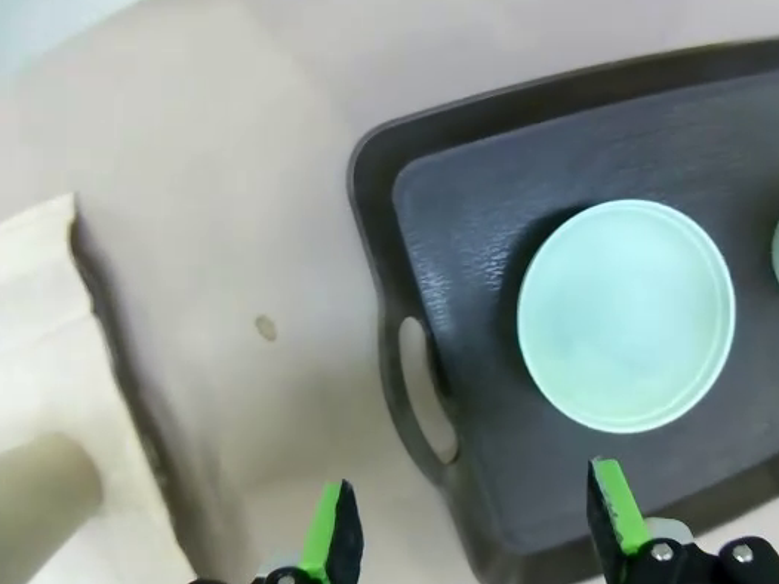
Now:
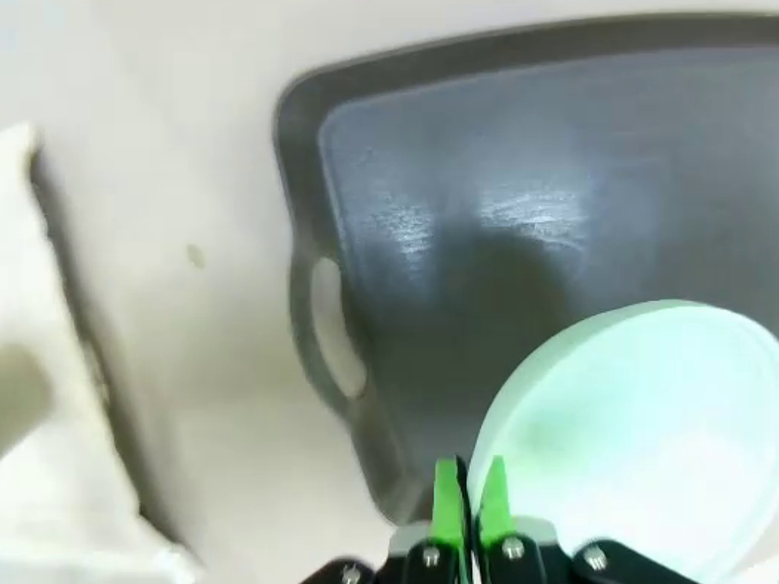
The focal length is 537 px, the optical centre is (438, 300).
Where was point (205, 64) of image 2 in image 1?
[263, 121]
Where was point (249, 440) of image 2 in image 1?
hidden
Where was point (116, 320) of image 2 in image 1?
[177, 402]
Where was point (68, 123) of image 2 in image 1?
[113, 189]
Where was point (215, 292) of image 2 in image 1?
[289, 365]
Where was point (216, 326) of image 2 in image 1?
[292, 402]
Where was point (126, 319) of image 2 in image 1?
[189, 400]
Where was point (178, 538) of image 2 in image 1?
out of view
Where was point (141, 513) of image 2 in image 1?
out of view
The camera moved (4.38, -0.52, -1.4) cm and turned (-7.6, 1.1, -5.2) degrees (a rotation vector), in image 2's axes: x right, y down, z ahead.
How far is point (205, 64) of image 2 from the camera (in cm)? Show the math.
Same point in image 1: (263, 121)
Lens distortion: too large to triangulate
Depth ≈ 26.6 cm
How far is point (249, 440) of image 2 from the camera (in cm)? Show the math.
Same point in image 1: hidden, so can't triangulate
Depth ≈ 32.7 cm
